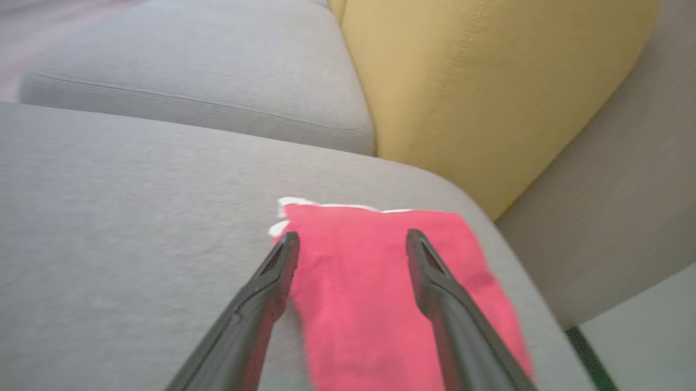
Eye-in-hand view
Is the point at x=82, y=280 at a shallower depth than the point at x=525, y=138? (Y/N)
Y

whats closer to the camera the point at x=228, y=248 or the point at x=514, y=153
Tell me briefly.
The point at x=228, y=248, I think.

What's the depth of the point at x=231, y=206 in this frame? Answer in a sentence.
I'd say 213 mm.

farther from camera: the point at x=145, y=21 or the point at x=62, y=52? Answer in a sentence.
It would be the point at x=145, y=21.

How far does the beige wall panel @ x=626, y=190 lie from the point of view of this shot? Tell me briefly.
Maybe 397 mm.

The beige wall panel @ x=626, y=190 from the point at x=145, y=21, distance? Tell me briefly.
Just about 909 mm.

